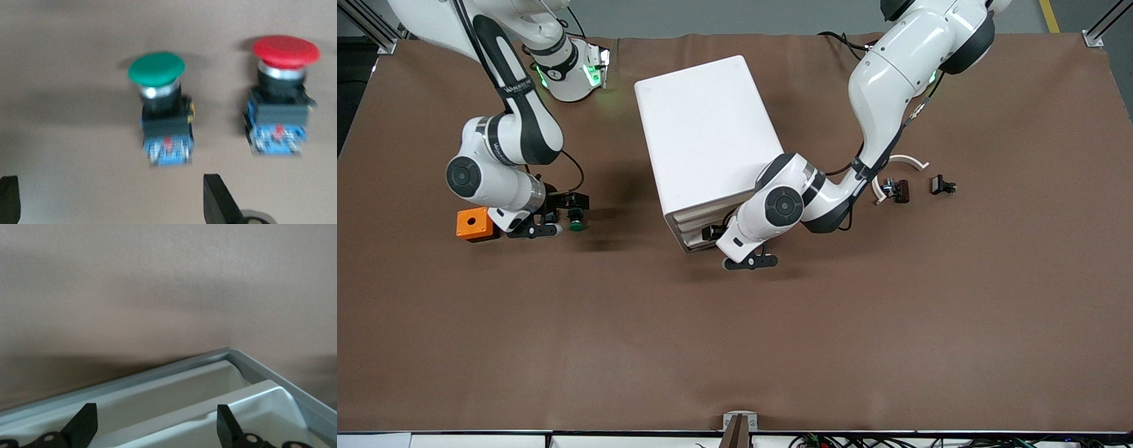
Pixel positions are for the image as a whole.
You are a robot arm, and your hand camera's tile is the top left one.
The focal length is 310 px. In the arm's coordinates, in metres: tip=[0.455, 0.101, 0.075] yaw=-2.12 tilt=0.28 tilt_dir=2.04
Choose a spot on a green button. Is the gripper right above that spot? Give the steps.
Green button: at (160, 71)
Where the gripper would land: (132, 107)
Offset right in the image ~ 0.022 m
Offset up in the image ~ 0.041 m
Image right, in the arm's axes = (cos(yaw), sin(yaw)) = (cos(-2.12), sin(-2.12)) = (-0.522, -0.853)
Image up, in the arm's axes = (-sin(yaw), cos(yaw)) = (0.853, -0.522)
Move = offset right * image right + offset up * image up = 0.022 * (-0.522, -0.853) + 0.041 * (0.853, -0.522) = (0.023, -0.040) m
Goal = tip + move = (0.455, 0.101) + (0.023, -0.040) = (0.478, 0.061) m
Length of the move = sqrt(0.023**2 + (-0.040)**2) = 0.046 m
Lined up (within 0.02 m)? 0.046 >= 0.02, so no
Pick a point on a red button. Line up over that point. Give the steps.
Red button: at (285, 51)
Where the gripper would land: (132, 107)
Offset right in the image ~ 0.095 m
Offset up in the image ~ 0.056 m
Image right, in the arm's axes = (cos(yaw), sin(yaw)) = (cos(-2.12), sin(-2.12)) = (-0.522, -0.853)
Image up, in the arm's axes = (-sin(yaw), cos(yaw)) = (0.853, -0.522)
Move = offset right * image right + offset up * image up = 0.095 * (-0.522, -0.853) + 0.056 * (0.853, -0.522) = (-0.002, -0.110) m
Goal = tip + move = (0.455, 0.101) + (-0.002, -0.110) = (0.453, -0.009) m
Length of the move = sqrt((-0.002)**2 + (-0.110)**2) = 0.110 m
Lined up before moving (within 0.02 m)? 0.110 >= 0.02, so no
